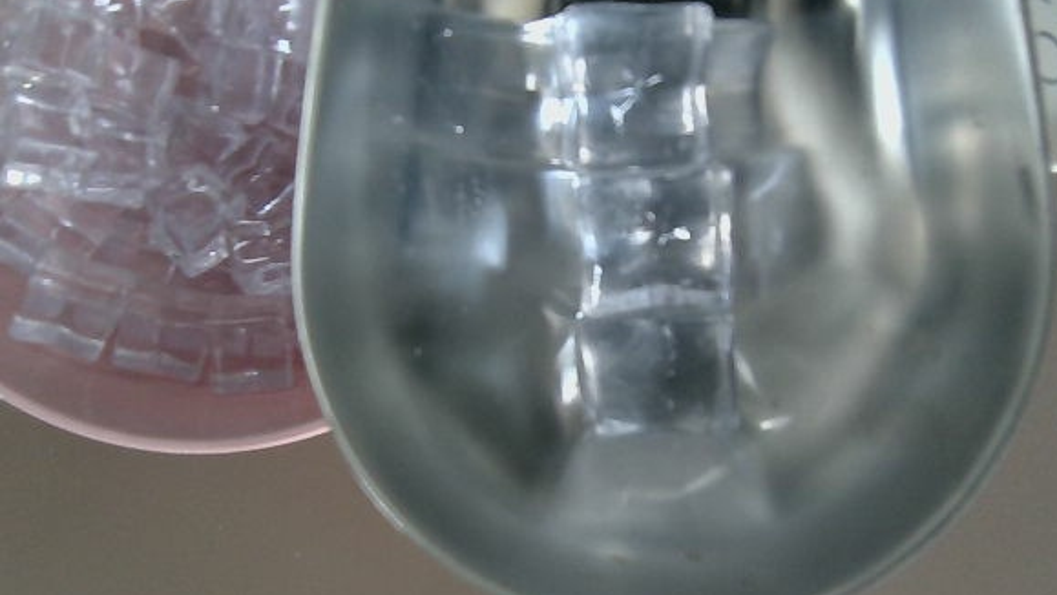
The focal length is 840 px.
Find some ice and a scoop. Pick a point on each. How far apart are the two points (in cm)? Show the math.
Ice: at (623, 103), depth: about 12.9 cm
Scoop: at (676, 271), depth: about 12.6 cm
Offset across the image: about 2.7 cm
Depth offset = 12.9 - 12.6 = 0.3 cm
Distance = sqrt(offset across the image^2 + depth offset^2) = sqrt(2.7^2 + 0.3^2) = 2.7 cm
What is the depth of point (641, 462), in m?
0.123
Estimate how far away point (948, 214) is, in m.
0.128
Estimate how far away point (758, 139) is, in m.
0.132
